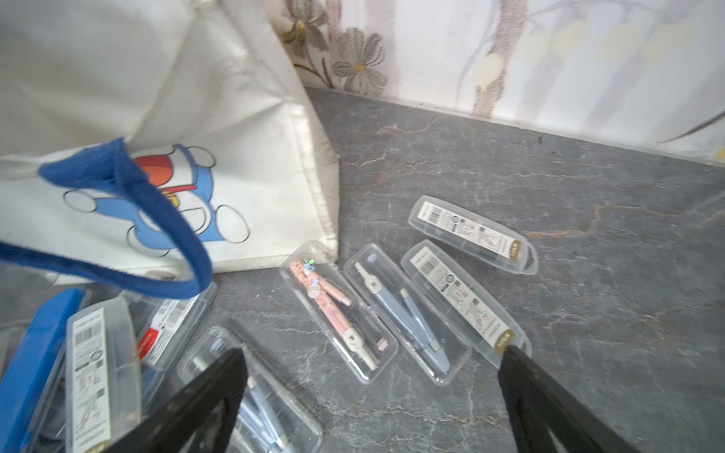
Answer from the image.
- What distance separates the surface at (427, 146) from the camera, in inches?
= 15.0
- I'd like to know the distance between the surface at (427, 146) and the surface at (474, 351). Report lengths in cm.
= 25.8
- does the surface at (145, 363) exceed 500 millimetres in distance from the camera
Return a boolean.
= False
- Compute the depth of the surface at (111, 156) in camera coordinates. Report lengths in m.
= 0.115
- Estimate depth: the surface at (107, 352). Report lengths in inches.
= 8.7
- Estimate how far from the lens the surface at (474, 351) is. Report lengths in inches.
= 9.5
